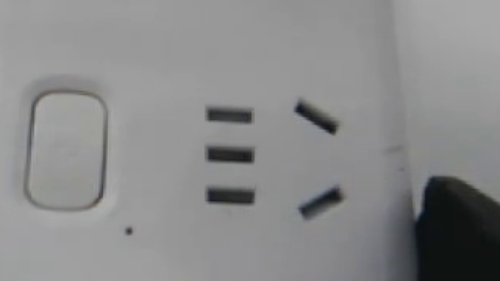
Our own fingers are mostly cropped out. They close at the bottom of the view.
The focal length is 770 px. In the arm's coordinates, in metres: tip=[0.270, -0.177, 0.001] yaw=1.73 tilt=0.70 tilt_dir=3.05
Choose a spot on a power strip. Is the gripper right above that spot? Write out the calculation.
Power strip: pixel (185, 203)
Spot straight below the gripper: (187, 268)
Offset right in the picture ≈ -0.003 m
Offset up in the picture ≈ 0.010 m
Picture right, in the arm's axes = (cos(yaw), sin(yaw)) = (cos(1.73), sin(1.73)) = (-0.159, 0.987)
Picture up, in the arm's axes = (-sin(yaw), cos(yaw)) = (-0.987, -0.159)
Move = offset right · picture right + offset up · picture up = -0.003 · (-0.159, 0.987) + 0.010 · (-0.987, -0.159) = (-0.009, -0.005) m
Goal = tip + move = (0.270, -0.177) + (-0.009, -0.005) = (0.261, -0.182) m
Length of the move = √((-0.009)² + (-0.005)²) = 0.010 m
Lined up (within 0.02 m)? 0.010 < 0.02, so yes
